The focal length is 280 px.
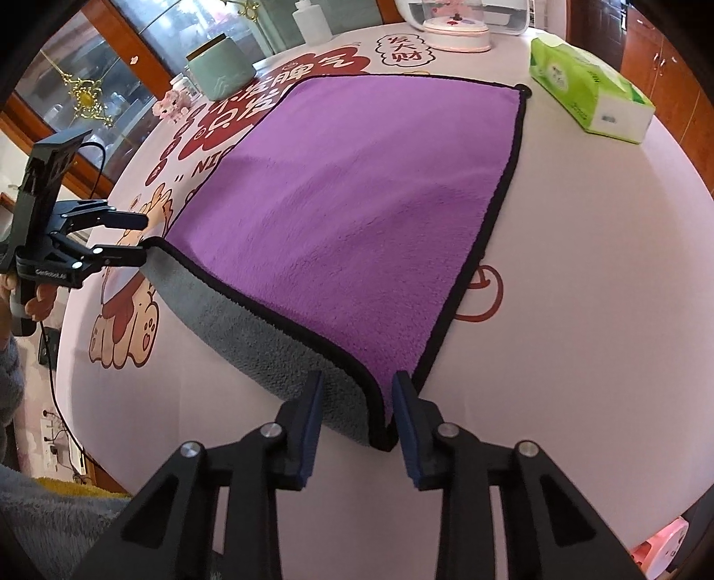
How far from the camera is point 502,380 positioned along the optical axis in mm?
122

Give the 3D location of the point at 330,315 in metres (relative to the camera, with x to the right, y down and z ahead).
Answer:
(-0.015, 0.005, 0.154)

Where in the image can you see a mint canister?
[221, 67]

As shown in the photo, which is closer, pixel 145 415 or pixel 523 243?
pixel 523 243

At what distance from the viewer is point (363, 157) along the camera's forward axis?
0.627 feet

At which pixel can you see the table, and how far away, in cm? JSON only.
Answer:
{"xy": [580, 312], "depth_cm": 11.8}

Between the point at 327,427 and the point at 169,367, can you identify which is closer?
the point at 327,427

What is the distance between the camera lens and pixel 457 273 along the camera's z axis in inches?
5.62

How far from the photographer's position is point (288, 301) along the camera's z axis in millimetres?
164

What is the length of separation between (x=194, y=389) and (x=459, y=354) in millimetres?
180

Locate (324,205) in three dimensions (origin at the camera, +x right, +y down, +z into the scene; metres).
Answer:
(-0.024, -0.072, 0.184)

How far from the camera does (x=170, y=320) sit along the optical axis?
0.651 ft

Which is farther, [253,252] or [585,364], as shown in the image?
[253,252]

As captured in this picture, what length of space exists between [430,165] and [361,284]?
0.103 m

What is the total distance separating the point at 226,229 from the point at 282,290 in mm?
93

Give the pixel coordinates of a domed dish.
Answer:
(454, 31)

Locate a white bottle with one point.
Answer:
(312, 22)

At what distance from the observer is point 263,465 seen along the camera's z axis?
0.062 m

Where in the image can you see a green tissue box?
(588, 98)

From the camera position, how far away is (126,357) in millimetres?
207

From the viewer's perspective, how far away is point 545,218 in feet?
0.461
